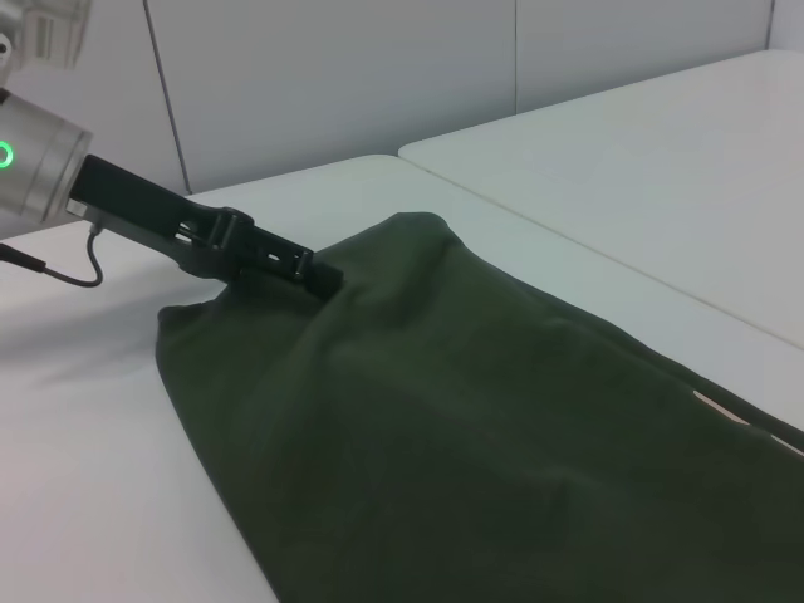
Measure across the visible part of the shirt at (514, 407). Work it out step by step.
Real size: about 29.4 cm
Opposite edges: (175, 407), (750, 407)
Apparent size = 750 - 175 = 575 px
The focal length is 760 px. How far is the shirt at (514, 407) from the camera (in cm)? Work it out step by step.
Distance = focal length * real size / apparent size = 760 * 29.4 / 575 = 38.9 cm
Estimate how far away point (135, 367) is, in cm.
46.1
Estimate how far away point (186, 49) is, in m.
0.691
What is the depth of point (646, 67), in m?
0.946
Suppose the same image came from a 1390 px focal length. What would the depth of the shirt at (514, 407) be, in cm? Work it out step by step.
Distance = focal length * real size / apparent size = 1390 * 29.4 / 575 = 71.1 cm
